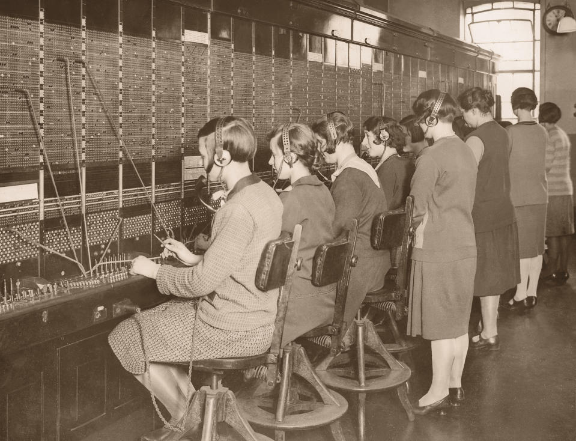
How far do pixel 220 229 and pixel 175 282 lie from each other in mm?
240

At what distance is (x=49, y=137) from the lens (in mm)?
2639

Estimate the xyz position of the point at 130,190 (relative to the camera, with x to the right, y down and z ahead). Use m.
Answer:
(-0.71, -0.14, 3.09)

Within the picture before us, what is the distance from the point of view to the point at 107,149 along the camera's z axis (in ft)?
9.64

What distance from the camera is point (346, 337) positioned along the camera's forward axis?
3174 mm

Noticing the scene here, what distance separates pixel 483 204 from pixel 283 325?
2.01 metres

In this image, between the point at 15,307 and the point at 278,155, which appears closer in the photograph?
the point at 15,307

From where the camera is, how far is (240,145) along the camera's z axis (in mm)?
2416

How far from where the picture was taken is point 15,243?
2525mm

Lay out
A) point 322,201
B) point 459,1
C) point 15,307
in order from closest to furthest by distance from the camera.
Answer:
1. point 15,307
2. point 322,201
3. point 459,1

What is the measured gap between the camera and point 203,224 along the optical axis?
3594 mm

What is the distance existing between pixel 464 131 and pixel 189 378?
17.4ft

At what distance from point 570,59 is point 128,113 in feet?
27.5

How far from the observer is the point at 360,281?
3152 mm

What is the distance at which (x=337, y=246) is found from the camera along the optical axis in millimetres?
2547

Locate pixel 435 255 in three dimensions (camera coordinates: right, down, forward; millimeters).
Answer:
(684, 163, 3178)

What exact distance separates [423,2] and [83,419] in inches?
336

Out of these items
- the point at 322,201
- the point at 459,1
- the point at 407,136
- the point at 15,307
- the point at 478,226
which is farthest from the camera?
the point at 459,1

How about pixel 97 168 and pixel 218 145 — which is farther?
pixel 97 168

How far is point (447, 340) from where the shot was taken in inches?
127

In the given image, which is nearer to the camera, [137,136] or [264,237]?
[264,237]

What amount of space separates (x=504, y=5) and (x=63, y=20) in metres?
8.69

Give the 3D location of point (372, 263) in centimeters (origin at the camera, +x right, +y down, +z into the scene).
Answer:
(39, 20, 322)
